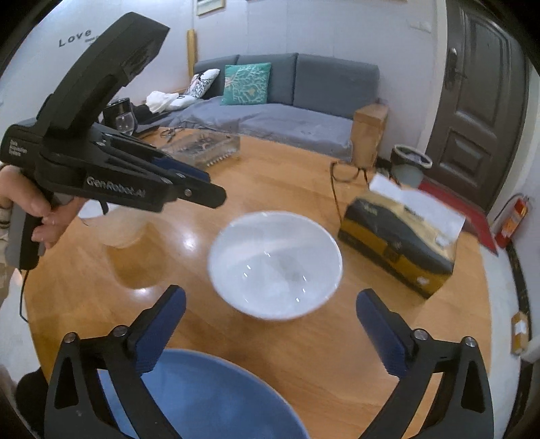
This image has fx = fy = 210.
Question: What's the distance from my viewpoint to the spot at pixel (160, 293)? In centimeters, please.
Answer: 21.3 centimeters.

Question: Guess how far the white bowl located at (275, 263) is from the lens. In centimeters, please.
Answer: 23.7 centimeters.

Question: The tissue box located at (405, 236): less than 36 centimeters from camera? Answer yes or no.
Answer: Yes.

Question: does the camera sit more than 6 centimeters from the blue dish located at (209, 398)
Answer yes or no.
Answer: Yes.

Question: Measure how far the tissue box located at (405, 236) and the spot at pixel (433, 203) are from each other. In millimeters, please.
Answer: 75 millimeters.

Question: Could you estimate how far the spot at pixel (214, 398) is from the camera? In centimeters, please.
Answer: 13.0 centimeters.

